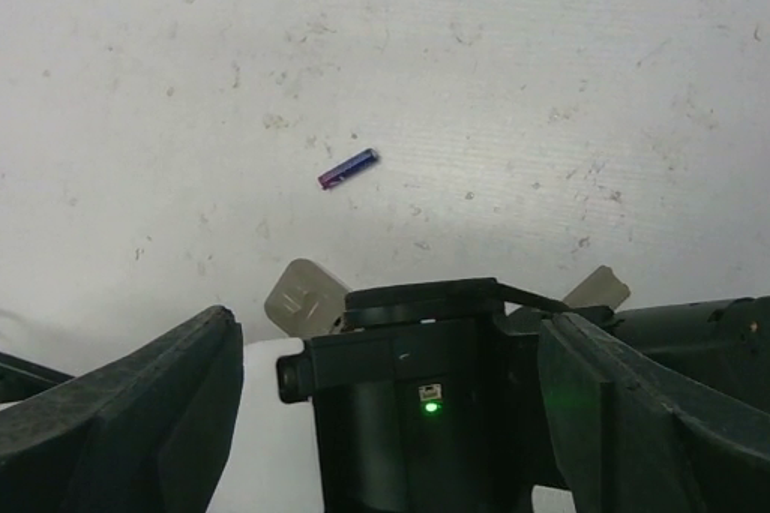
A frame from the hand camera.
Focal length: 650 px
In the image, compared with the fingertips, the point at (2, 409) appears lower.
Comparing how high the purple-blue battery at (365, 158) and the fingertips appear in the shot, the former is higher.
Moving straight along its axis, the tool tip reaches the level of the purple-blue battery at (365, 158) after 0.25 m.
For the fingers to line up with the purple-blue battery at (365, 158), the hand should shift 0.02 m left.
